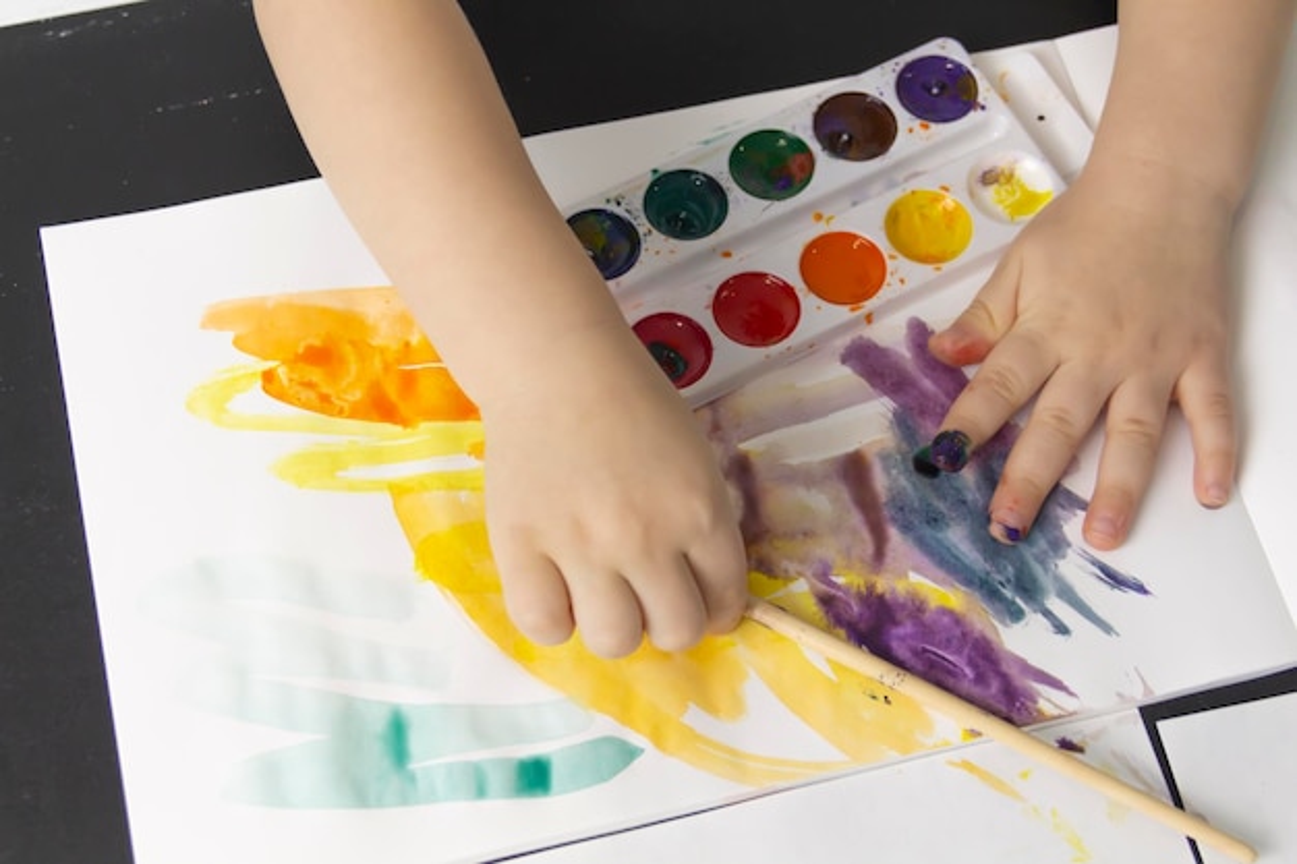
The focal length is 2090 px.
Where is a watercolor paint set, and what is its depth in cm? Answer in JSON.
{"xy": [815, 218], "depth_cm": 57.0}
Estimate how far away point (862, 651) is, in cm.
51.0
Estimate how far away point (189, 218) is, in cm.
57.0
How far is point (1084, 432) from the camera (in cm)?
53.8
